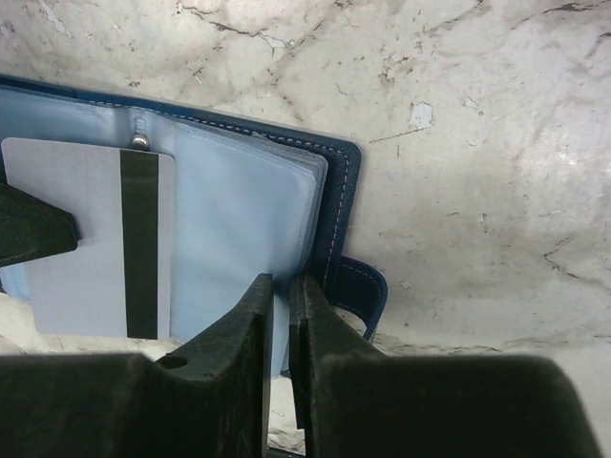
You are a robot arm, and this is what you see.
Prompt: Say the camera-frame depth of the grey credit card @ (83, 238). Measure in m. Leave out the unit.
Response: 0.154

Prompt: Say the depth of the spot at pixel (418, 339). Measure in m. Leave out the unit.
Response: 0.155

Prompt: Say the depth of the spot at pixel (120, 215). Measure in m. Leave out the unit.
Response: 0.150

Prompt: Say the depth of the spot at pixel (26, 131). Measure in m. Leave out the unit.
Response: 0.151

